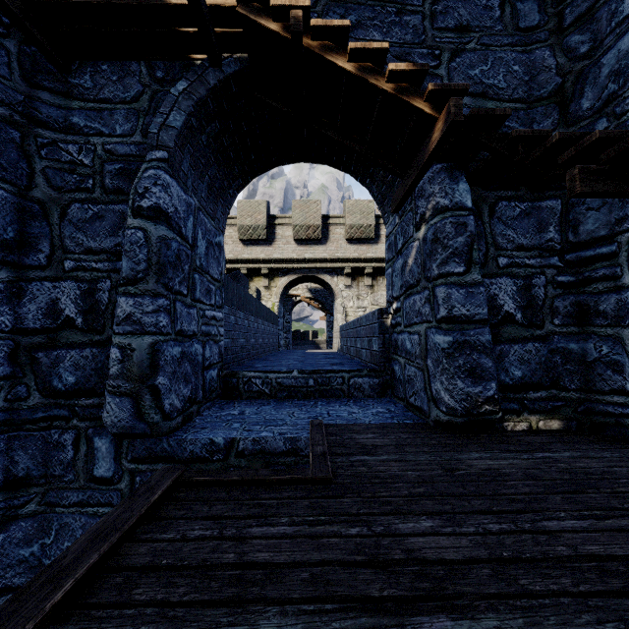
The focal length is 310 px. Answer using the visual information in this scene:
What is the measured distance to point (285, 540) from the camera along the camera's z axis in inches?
59.6

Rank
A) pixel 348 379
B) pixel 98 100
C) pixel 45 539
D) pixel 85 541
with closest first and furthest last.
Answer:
pixel 85 541, pixel 45 539, pixel 98 100, pixel 348 379

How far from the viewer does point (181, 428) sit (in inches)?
139

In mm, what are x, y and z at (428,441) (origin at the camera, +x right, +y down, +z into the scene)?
(1067, 1186, 2930)

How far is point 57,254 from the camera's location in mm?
3352

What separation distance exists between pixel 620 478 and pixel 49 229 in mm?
5423

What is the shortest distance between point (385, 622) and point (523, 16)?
5641 millimetres

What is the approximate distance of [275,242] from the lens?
15047 mm

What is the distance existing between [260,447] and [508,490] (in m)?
2.18

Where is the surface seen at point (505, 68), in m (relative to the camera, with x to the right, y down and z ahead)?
(2.19, -2.82, 3.60)

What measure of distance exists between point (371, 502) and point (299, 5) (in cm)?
387

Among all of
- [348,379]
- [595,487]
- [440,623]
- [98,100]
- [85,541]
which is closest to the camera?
[440,623]

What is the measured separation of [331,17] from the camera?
11.9ft

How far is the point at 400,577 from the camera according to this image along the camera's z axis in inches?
49.9

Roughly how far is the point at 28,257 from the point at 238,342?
3780mm

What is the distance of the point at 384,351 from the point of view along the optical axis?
17.1ft

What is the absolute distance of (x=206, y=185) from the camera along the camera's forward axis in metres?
4.39

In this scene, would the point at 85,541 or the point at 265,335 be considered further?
the point at 265,335

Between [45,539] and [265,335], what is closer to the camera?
[45,539]

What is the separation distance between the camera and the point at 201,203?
14.1 ft

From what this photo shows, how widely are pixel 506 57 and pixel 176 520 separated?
5.37 metres

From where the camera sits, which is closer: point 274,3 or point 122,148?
point 274,3

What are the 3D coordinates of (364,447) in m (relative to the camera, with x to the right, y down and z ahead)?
(0.44, 1.18, 2.79)
